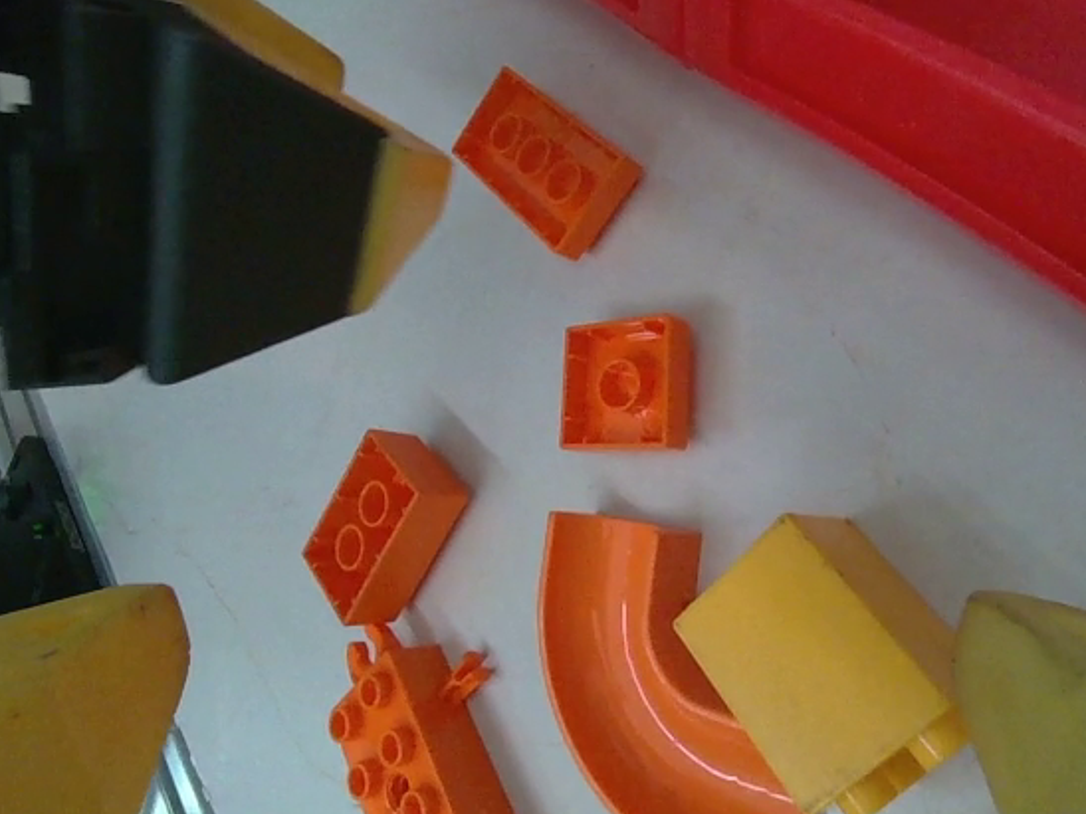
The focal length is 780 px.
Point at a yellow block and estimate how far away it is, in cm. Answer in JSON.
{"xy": [821, 646], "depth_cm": 12.9}
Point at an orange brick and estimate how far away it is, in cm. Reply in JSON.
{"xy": [559, 175], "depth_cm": 22.2}
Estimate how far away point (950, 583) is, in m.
0.146
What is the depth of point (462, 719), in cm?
21.1
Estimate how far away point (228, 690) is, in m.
0.293
